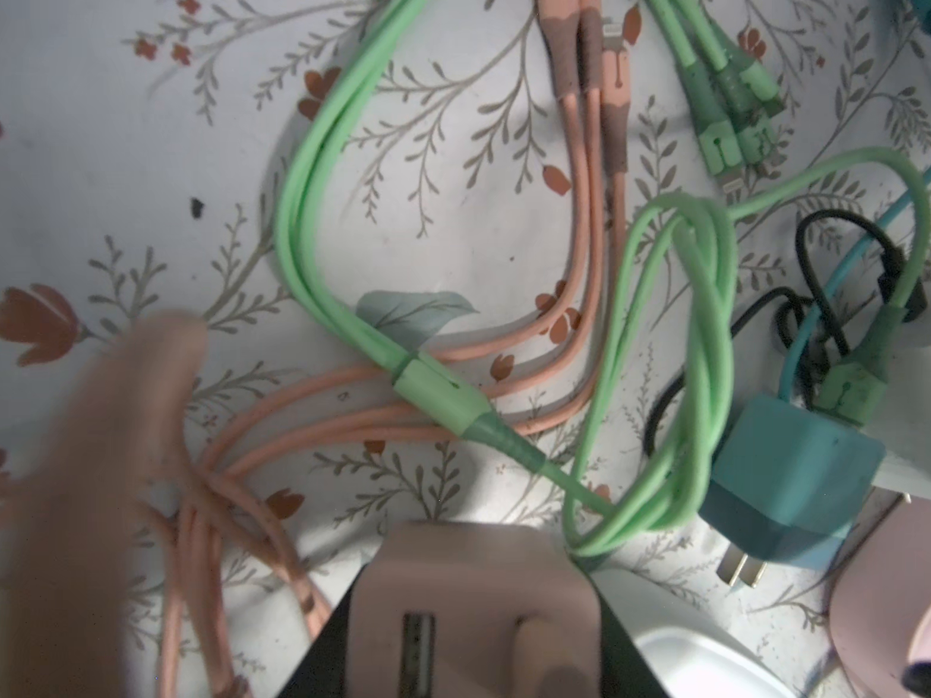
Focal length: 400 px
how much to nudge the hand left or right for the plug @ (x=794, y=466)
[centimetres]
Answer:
9.9 cm to the right.
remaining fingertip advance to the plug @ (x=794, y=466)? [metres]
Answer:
0.031 m.
